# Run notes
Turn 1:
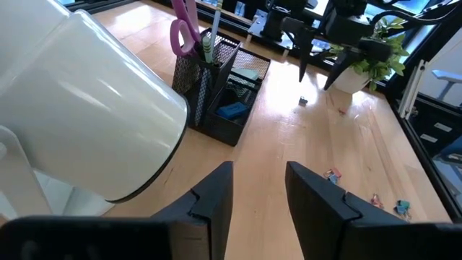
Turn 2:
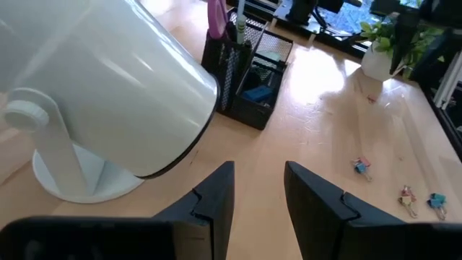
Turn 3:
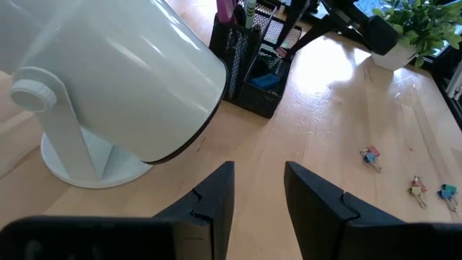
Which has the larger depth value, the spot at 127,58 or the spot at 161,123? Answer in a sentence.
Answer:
The spot at 161,123 is deeper.
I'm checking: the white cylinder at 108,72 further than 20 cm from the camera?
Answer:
No.
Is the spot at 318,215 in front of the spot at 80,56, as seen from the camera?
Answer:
Yes.
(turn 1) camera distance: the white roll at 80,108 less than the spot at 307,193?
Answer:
No.
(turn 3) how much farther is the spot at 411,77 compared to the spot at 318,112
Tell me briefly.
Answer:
Around 18.5 cm deeper.
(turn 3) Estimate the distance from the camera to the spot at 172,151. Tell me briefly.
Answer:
About 16.4 cm.
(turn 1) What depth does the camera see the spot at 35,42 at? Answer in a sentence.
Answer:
The camera is 11.8 cm from the spot at 35,42.
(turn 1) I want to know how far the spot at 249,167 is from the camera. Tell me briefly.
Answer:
About 30.3 cm.
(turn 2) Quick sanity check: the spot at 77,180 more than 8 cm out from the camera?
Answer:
Yes.
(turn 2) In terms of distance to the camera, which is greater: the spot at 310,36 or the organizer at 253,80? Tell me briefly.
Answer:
the spot at 310,36
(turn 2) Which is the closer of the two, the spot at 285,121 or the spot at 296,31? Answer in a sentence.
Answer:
The spot at 285,121 is nearer the lens.
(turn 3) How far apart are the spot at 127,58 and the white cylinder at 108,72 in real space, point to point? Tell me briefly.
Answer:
Close to 1.2 cm.
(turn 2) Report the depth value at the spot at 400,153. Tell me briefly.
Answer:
Estimated at 36.8 cm.
